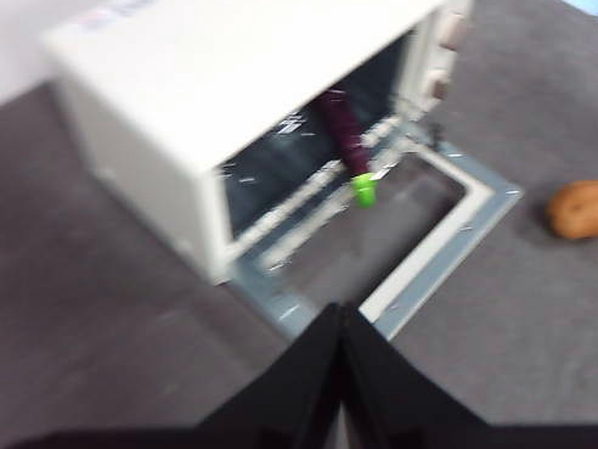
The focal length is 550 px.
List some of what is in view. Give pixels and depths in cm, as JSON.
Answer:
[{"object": "eggplant", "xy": [343, 139], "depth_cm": 53.8}]

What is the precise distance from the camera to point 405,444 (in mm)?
63

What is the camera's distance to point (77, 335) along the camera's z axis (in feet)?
1.795

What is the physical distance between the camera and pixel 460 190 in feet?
2.119

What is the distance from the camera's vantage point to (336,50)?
46.7 cm

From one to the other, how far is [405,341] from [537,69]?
18.38 inches

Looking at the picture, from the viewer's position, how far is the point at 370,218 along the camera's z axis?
62.3 centimetres

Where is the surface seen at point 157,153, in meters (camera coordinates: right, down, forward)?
(-0.107, -0.054, 0.427)

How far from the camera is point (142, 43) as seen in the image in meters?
0.469

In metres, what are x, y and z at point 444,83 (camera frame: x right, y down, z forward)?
(0.167, -0.163, 0.622)

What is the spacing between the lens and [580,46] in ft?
2.600

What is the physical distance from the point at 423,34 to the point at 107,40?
29.1cm

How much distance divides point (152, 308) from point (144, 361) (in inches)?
2.13

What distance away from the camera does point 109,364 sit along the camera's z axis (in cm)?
53.2

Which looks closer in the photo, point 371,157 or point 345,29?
point 345,29

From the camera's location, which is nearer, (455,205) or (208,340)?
(208,340)

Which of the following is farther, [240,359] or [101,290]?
[101,290]

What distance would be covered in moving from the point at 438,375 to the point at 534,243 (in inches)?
7.77
